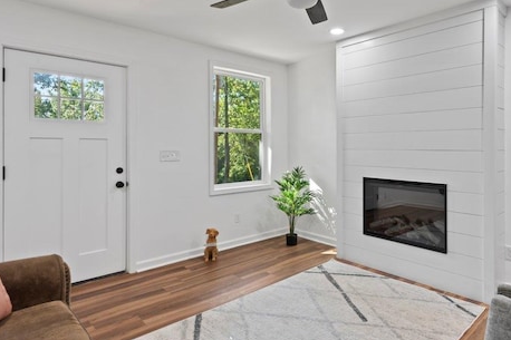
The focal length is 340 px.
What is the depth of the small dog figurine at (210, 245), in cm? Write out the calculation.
Edge pixels: (212, 227), (210, 261)
True size ~ 38.2 cm
Size in the image = sqrt((212 - 210)**2 + (261 - 227)**2) = 34 px
Depth = focal length * true size / size in the image = 340 * 38.2 / 34 = 382.0 cm
